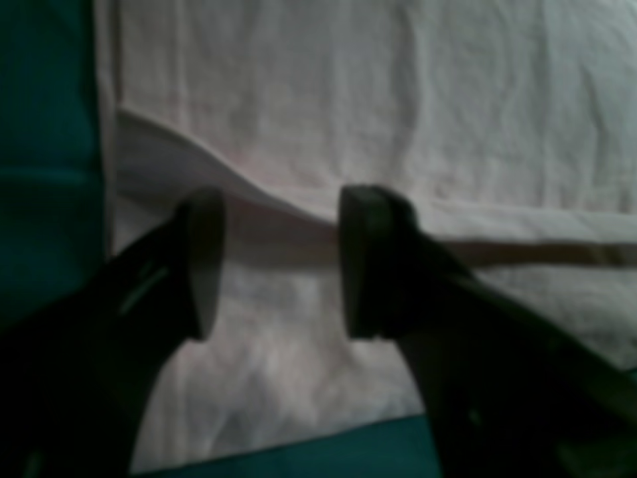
**Question:** Is the surface at x=391, y=167 farther from the camera than the surface at x=342, y=344, or is it the other way around?
**Answer:** The surface at x=391, y=167, by depth.

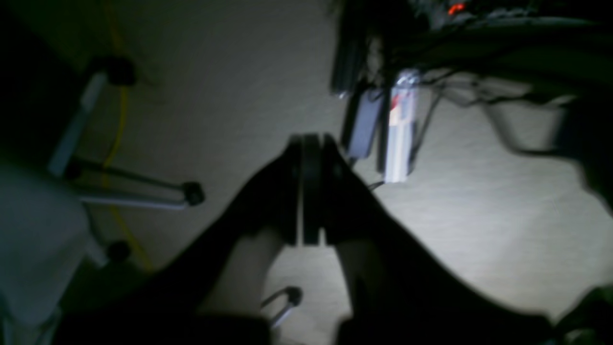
**Question:** Is the surface at x=428, y=113 farther from the camera than the surface at x=105, y=143, or is it the other way around?
**Answer:** The surface at x=105, y=143, by depth.

